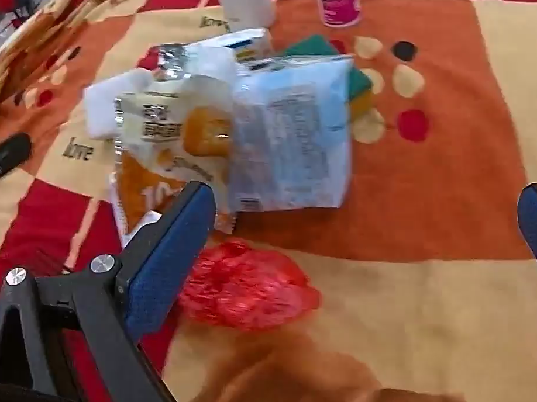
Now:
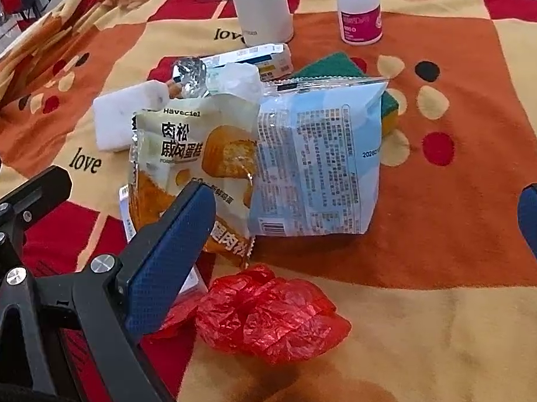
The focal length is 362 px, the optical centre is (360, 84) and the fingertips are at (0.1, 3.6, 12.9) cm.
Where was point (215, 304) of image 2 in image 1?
[194, 276]
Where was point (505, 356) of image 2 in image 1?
[480, 330]
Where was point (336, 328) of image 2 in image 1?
[307, 298]
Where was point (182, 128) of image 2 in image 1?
[163, 109]
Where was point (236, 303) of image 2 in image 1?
[213, 274]
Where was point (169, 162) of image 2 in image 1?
[151, 141]
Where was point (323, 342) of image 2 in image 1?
[293, 310]
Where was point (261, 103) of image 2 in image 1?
[236, 83]
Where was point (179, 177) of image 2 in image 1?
[162, 156]
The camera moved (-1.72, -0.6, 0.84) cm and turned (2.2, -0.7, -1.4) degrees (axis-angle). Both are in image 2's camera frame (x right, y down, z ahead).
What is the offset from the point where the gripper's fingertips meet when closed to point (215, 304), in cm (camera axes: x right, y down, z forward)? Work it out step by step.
Same point in image 1: (194, 276)
Lens distortion: too large to triangulate
Depth by eye ≈ 15.9 cm
Right of the camera ≈ -7.9 cm
Down from the camera ≈ 12.0 cm
Offset = (right, down, depth) - fingertips = (-7.9, 12.0, 15.9) - (0.1, 3.6, 12.9) = (-8.0, 8.4, 3.0) cm
Between the fingers? no
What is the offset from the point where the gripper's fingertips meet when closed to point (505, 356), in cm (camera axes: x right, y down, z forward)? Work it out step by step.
Same point in image 1: (480, 330)
Lens distortion: too large to triangulate
Depth by eye ≈ 15.5 cm
Right of the camera ≈ 8.5 cm
Down from the camera ≈ 16.0 cm
Offset = (right, down, depth) - fingertips = (8.5, 16.0, 15.5) - (0.1, 3.6, 12.9) = (8.4, 12.4, 2.6) cm
Between the fingers? no
